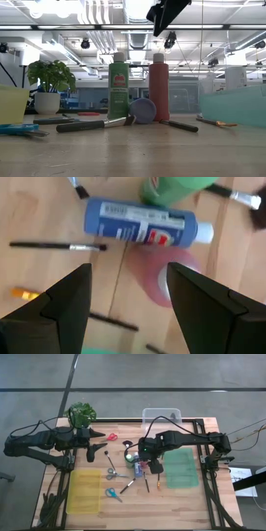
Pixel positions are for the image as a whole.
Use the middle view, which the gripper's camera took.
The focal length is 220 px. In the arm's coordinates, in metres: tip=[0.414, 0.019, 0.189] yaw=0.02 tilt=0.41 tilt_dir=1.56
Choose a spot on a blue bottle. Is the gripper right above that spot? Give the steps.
Blue bottle: pixel (140, 225)
Where the gripper would land: (118, 258)
Offset right in the image ≈ 0.024 m
Offset up in the image ≈ 0.041 m
Image right, in the arm's axes = (cos(yaw), sin(yaw)) = (cos(0.02), sin(0.02)) = (1.000, 0.020)
Image up, in the arm's axes = (-sin(yaw), cos(yaw)) = (-0.020, 1.000)
Move = offset right × image right + offset up × image up = 0.024 × (1.000, 0.020) + 0.041 × (-0.020, 1.000) = (0.023, 0.041) m
Goal = tip + move = (0.414, 0.019) + (0.023, 0.041) = (0.437, 0.060) m
Length of the move = √(0.023² + 0.041²) = 0.047 m
Lined up (within 0.02 m)? 0.047 ≥ 0.02, so no
